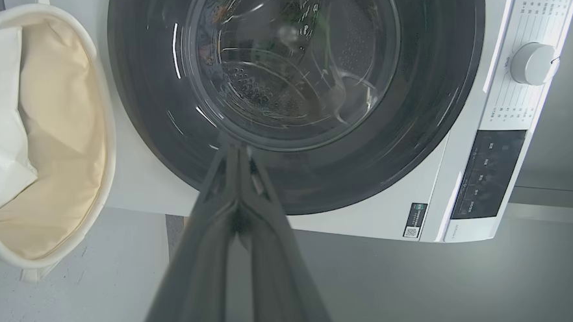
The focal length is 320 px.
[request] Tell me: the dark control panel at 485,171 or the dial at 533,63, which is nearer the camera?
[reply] The dial is closest.
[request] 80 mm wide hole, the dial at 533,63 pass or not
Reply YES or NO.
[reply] YES.
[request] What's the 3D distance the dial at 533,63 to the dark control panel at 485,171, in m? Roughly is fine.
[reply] It's about 0.16 m.
